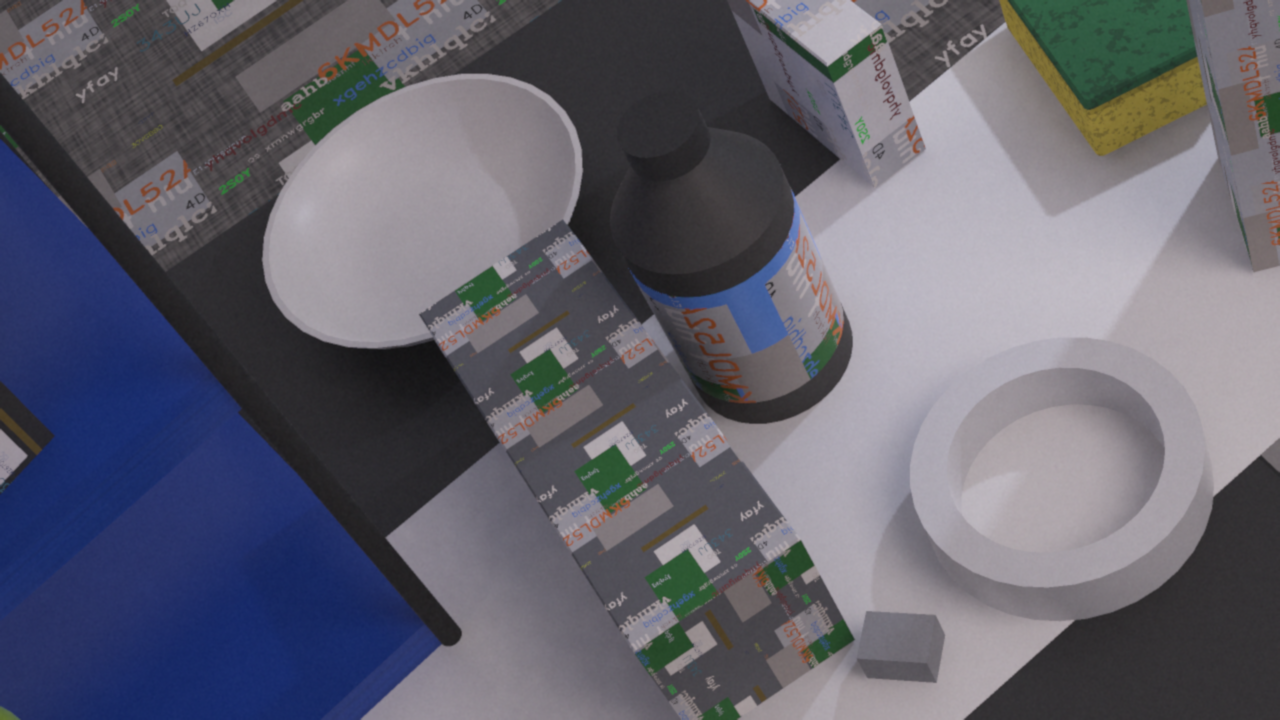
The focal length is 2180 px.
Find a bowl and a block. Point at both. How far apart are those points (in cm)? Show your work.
Bowl: pixel (416, 205), depth ≈ 96.7 cm
Block: pixel (901, 646), depth ≈ 74.7 cm
Difference across the image ≈ 25.2 cm
Depth difference = 96.7 − 74.7 = 22.0 cm
Total distance = √(difference across the image² + depth difference²) = √(25.2² + 22.0²) = 33.5 cm
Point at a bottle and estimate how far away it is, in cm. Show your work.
Location: (727, 263)
Edge pixels: (644, 294), (802, 215)
Apparent size = √((802 − 644)² + (294 − 215)²) = 177 px
Actual size ≈ 6.4 cm
Distance = focal length × actual size / apparent size = 2180 × 6.4 / 177 = 78.8 cm
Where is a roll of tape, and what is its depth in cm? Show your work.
Location: (1099, 563)
Edge pixels: (921, 519), (1205, 438)
Apparent size = √((1205 − 921)² + (519 − 438)²) = 295 px
Actual size ≈ 10.0 cm
Distance = focal length × actual size / apparent size = 2180 × 10.0 / 295 = 73.9 cm
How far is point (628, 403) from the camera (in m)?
0.773
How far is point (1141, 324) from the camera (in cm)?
80.8
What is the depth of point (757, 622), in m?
0.736
